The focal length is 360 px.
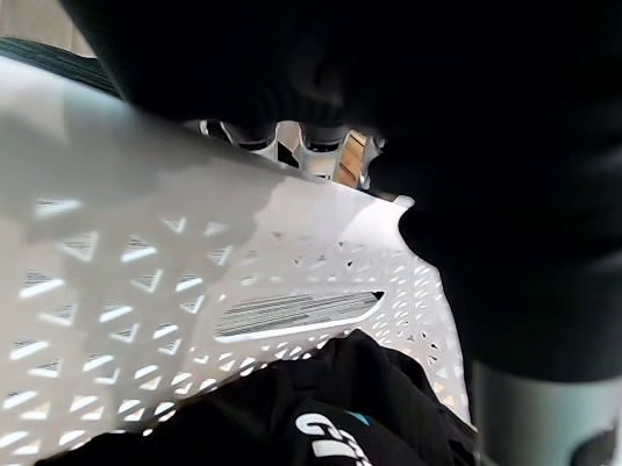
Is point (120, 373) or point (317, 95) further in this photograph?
point (120, 373)

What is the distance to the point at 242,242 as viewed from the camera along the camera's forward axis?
0.10 metres

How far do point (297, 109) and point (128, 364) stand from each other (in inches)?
3.03

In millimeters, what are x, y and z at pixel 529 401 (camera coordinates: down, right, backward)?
(29, 37, -61)

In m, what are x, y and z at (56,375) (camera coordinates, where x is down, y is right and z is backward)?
(0.033, -0.059, -0.079)

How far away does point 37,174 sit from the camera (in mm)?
63

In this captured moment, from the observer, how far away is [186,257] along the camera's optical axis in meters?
0.09

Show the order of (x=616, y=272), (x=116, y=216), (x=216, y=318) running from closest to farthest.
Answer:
(x=616, y=272) → (x=116, y=216) → (x=216, y=318)

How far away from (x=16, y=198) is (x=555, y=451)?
0.339 ft

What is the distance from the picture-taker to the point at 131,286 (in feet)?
0.28

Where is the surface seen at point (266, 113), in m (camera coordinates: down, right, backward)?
(-0.023, -0.009, -0.073)

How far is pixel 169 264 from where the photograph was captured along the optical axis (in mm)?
89

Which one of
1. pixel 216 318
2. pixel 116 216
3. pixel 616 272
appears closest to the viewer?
pixel 616 272

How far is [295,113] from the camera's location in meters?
0.07

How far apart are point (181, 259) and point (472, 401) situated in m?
0.07

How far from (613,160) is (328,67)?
3.9cm

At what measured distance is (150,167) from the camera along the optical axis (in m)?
0.08

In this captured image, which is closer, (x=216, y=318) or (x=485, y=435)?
(x=485, y=435)

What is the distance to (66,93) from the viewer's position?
62 mm

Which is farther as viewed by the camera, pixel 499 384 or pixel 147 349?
pixel 147 349

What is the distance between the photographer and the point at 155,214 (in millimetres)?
81

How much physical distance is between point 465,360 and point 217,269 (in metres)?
0.07

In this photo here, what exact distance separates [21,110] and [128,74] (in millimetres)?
18
